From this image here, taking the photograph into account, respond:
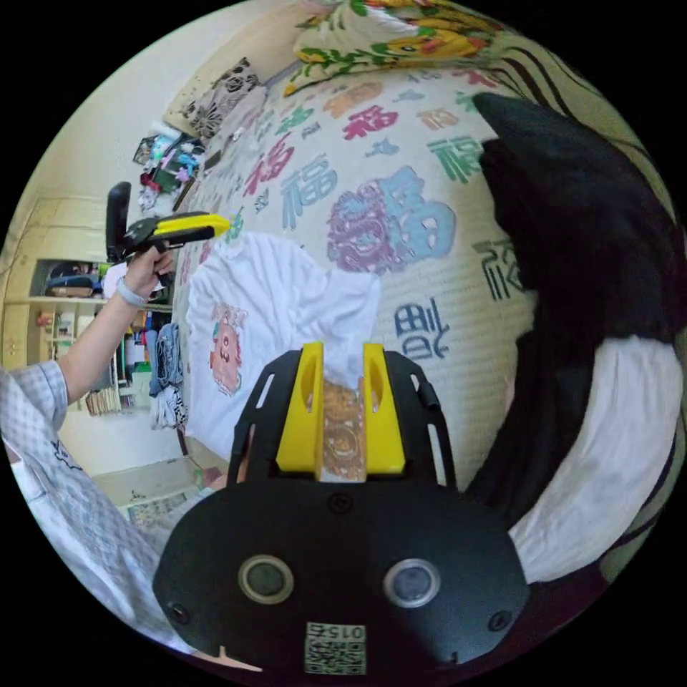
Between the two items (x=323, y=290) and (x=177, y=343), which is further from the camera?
(x=177, y=343)

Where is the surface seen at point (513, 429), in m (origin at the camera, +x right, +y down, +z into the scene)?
(0.148, 0.070, 0.128)

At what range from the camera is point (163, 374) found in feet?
1.965

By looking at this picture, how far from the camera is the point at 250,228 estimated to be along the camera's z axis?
0.377m

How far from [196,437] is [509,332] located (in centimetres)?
87.9

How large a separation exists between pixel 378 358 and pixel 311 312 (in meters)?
0.198

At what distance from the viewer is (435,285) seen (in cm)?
19.8

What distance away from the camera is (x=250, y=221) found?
1.240ft

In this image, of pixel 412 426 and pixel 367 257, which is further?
pixel 367 257

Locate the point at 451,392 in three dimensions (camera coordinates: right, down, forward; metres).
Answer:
(0.114, 0.046, 0.191)

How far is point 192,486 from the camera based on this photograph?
1.441 metres

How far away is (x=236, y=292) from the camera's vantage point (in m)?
0.393

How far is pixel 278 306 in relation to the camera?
32.0 centimetres

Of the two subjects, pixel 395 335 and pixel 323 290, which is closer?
pixel 395 335

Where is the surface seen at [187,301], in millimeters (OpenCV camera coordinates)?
(-599, -179, 632)

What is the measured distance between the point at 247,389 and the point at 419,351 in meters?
0.323

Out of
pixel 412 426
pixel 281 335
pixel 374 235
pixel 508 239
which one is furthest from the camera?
pixel 281 335

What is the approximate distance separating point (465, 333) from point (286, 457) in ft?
0.650

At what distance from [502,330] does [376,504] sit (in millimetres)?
204

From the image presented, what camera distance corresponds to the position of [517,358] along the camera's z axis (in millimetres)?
156

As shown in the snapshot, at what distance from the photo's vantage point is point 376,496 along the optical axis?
0.045m

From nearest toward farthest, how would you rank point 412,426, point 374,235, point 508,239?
1. point 412,426
2. point 508,239
3. point 374,235

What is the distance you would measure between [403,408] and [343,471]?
0.236m
